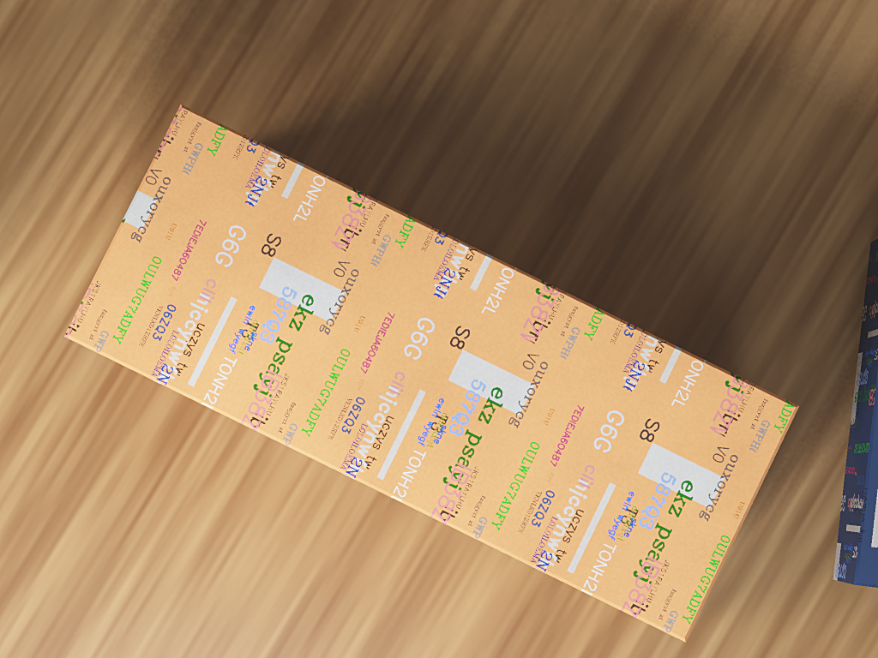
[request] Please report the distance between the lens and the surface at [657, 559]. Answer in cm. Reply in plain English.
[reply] 57.2cm, roughly.
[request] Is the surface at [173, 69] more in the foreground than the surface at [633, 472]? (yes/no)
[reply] No.
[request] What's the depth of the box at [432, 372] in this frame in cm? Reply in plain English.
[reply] Somewhere near 57.5cm.
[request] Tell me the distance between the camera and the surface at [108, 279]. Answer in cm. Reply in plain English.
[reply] About 57.7cm.
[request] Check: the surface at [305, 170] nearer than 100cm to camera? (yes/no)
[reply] Yes.
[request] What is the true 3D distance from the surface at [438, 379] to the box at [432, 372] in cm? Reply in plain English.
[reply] Best guess: 0.2cm.
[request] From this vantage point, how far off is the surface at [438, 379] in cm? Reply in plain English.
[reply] Maybe 57.5cm.
